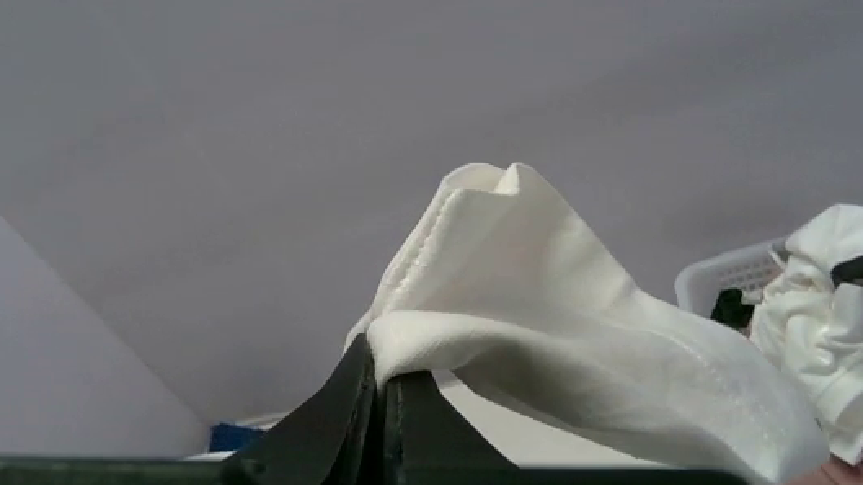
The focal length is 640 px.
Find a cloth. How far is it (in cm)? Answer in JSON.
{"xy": [857, 342], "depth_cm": 55.3}
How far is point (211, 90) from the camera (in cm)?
77.0
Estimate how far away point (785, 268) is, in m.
0.631
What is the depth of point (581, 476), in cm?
3.4
